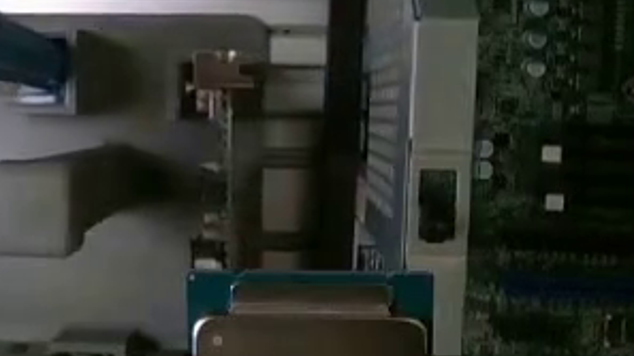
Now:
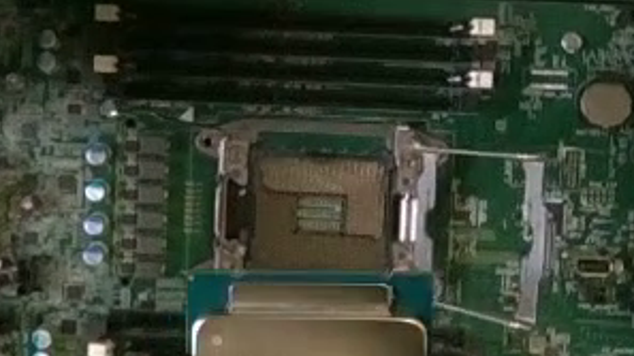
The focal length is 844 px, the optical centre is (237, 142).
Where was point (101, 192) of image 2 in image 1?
[546, 7]
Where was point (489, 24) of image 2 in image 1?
out of view
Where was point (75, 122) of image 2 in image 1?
out of view
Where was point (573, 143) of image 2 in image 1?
out of view
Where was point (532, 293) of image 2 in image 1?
out of view
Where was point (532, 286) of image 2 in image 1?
out of view
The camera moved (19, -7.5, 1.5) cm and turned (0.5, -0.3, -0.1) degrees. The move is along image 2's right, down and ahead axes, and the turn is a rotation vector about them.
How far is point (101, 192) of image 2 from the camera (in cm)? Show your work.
In image 1: (546, 7)
Lens distortion: small
Corrected for the turn = (546, 7) rotated by (-0.5, 0.3, 0.1) degrees = (551, 15)
Disparity in x = 551 - 101 = 450 px
Pixels from centre = 551 - 237 = 314 px
Depth = (focal length × move right - pixels from centre × move ahead) / disparity = (844 × 19 - 314 × 1.5) / 450 = (16036 - 471) / 450 = 15565 / 450 = 34.6 cm
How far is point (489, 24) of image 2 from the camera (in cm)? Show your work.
In image 1: out of view, so can't triangulate
Depth ≈ 33.0 cm
